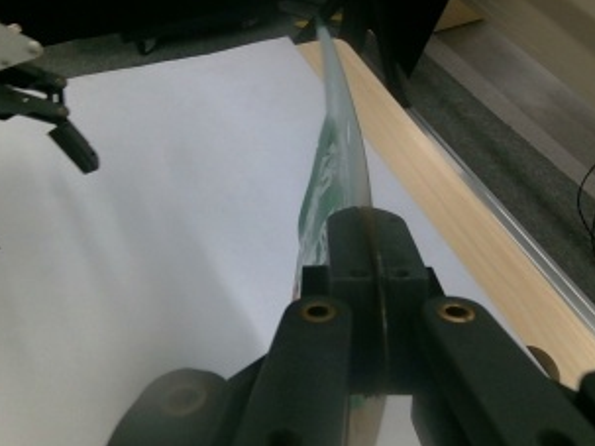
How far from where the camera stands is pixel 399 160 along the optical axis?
546 millimetres

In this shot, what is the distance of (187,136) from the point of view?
1.683ft

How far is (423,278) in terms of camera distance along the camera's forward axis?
0.079 metres

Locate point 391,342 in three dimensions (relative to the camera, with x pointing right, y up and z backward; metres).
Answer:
(0.017, -0.022, -0.078)

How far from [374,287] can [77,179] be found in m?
0.463

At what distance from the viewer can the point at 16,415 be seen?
341 millimetres

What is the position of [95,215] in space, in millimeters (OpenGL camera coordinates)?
(-204, 8, -444)

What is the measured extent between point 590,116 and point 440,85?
1.980 ft

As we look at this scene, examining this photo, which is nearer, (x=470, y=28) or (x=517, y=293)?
(x=517, y=293)

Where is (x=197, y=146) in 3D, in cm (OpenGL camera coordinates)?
(-11.6, 8.9, -50.5)

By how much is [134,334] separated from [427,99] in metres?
1.513

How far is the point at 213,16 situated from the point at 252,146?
4.558 feet

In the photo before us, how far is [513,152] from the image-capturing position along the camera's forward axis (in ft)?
4.864

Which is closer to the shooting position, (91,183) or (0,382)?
(0,382)

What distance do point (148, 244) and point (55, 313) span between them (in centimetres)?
9.7

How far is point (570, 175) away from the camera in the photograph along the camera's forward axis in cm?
143.5

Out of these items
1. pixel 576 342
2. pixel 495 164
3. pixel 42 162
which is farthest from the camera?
pixel 495 164

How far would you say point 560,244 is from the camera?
1.273 metres

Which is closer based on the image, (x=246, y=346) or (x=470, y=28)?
(x=246, y=346)

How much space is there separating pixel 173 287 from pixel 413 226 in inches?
10.06

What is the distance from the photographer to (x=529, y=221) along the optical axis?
4.322ft

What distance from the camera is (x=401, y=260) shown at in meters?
0.085

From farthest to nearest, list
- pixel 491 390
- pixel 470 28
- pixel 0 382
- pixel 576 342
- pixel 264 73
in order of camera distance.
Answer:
1. pixel 470 28
2. pixel 264 73
3. pixel 576 342
4. pixel 0 382
5. pixel 491 390
